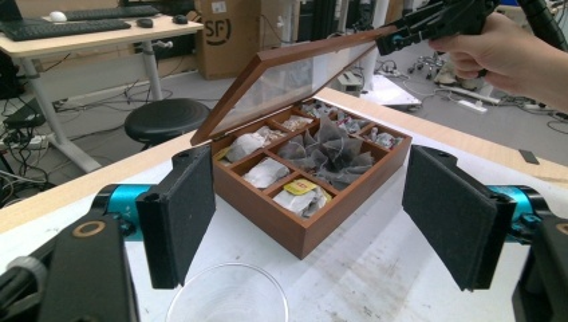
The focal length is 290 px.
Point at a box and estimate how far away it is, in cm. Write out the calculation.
Location: (228, 39)
Edges: (196, 39), (259, 39)
Span in pixels = 259 − 196 = 63 px
Real span ≈ 55.6 cm
Depth = focal length × real span ÷ span in pixels = 290 × 55.6 ÷ 63 = 255.9 cm
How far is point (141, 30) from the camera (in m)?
1.326
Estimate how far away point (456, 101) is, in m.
2.473
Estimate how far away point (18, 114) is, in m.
1.784
